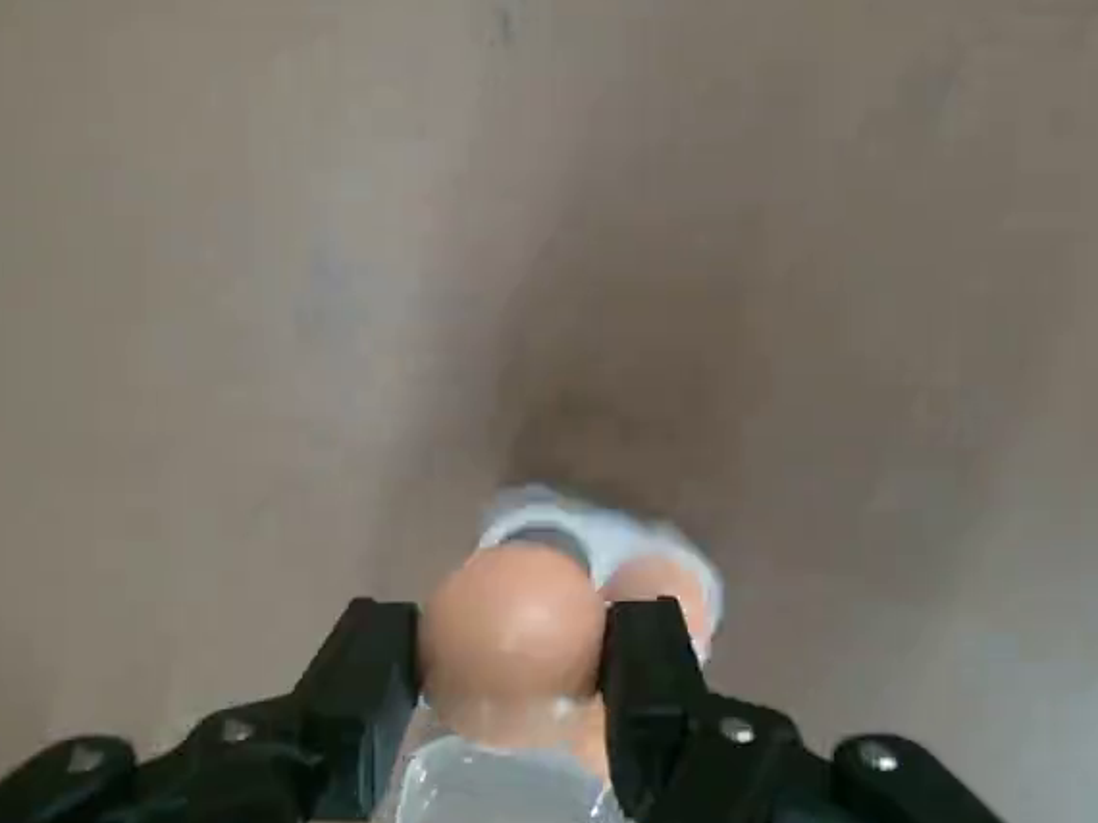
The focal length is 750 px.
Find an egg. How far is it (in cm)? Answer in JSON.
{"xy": [511, 625], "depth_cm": 12.4}
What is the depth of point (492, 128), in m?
0.295
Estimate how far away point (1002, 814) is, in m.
0.380
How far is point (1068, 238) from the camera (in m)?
0.328
